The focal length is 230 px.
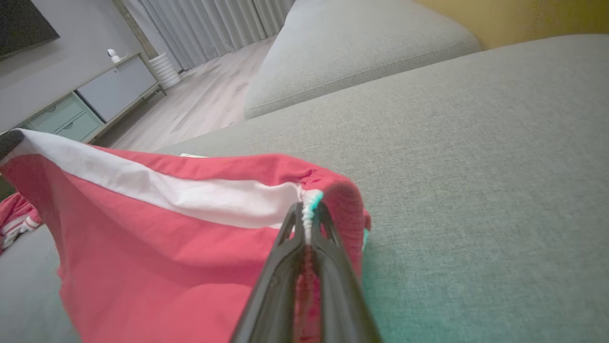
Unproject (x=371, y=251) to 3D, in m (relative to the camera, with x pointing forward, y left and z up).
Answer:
(0.153, -0.044, -0.040)

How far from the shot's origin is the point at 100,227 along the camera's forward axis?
0.171 meters

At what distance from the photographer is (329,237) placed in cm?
8.4

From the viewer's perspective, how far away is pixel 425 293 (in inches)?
5.06

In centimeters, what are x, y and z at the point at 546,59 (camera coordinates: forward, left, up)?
(24.8, -27.4, 14.8)

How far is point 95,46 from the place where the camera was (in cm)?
233.2

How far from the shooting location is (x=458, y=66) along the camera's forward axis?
29.4 centimetres

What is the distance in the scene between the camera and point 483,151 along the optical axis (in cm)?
17.8

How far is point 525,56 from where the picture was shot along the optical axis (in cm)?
26.7

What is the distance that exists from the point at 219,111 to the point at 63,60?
1.751 metres

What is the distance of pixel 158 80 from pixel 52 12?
1.016 m

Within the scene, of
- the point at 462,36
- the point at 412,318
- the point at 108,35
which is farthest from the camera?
the point at 108,35

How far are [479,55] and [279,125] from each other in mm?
290

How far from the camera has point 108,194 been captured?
0.162 m

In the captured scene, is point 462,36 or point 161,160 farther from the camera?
point 462,36

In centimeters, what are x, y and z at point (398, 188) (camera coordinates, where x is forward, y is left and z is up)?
(17.8, -7.1, 0.1)

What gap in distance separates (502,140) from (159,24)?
14.537 ft

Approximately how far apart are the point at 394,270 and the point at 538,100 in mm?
209

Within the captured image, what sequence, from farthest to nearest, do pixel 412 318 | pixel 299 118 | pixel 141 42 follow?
1. pixel 141 42
2. pixel 299 118
3. pixel 412 318

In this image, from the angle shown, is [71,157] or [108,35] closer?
[71,157]

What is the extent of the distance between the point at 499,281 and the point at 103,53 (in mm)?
3550

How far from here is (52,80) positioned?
191.4 centimetres

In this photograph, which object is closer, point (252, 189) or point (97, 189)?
point (252, 189)
